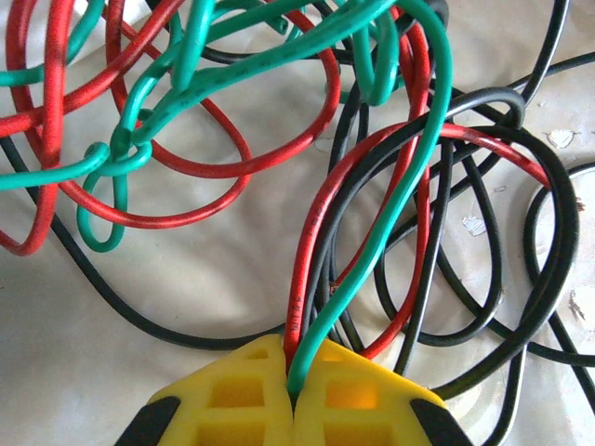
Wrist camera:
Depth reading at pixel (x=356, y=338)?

0.102 meters

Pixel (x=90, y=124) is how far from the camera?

0.121 meters

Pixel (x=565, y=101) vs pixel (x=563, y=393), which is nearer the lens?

pixel (x=563, y=393)

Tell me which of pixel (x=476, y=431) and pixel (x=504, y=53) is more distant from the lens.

pixel (x=504, y=53)

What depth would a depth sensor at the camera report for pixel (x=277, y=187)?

0.118 meters

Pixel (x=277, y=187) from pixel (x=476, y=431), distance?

0.091 meters

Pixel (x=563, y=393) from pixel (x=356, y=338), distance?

0.063 meters

